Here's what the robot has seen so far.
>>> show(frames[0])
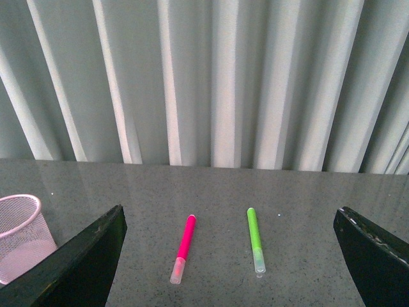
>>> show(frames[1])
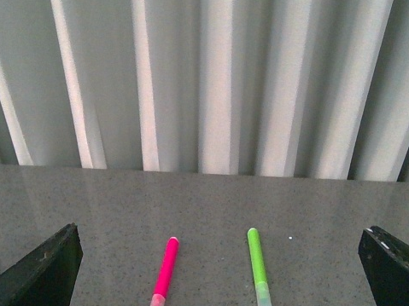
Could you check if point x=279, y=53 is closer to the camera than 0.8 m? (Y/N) Y
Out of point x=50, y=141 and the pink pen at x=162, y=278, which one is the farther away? point x=50, y=141
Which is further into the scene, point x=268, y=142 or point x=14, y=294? point x=268, y=142
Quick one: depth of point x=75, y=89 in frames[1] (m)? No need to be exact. 0.56
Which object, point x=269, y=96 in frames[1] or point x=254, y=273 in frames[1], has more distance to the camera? point x=269, y=96 in frames[1]
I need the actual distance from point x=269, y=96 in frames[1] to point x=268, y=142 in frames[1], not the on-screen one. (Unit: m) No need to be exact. 0.09
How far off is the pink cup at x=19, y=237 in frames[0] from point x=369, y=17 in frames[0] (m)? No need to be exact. 0.68
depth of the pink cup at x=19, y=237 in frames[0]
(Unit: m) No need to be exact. 0.33
